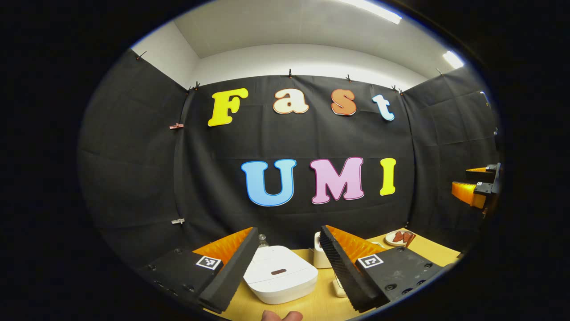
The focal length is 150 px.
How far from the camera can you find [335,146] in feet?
2.74

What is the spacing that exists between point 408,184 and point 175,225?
1.63 metres

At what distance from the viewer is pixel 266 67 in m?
0.91

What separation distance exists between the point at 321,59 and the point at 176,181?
161.2 cm

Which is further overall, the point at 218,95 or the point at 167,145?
the point at 218,95

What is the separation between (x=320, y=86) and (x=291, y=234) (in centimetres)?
116.5

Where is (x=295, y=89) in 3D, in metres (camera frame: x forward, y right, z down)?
(0.883, 0.057, -0.603)

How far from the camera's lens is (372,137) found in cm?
79.0

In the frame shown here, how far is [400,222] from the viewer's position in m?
0.70

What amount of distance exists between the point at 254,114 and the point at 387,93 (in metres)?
1.07

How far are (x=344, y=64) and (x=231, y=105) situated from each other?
3.573ft

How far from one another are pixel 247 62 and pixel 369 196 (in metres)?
1.51

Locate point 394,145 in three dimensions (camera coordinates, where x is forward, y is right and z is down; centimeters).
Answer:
(75.5, 72.5, -14.7)

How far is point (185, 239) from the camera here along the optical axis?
27.47 inches

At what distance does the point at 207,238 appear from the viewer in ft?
2.51

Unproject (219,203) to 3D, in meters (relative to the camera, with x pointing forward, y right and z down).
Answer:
(0.800, -0.425, 0.278)

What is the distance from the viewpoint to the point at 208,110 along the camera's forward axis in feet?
2.80

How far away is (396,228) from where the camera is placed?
27.71 inches

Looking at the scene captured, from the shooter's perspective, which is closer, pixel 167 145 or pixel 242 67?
pixel 167 145

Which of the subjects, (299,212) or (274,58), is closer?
(299,212)

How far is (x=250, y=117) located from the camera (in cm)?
85.8
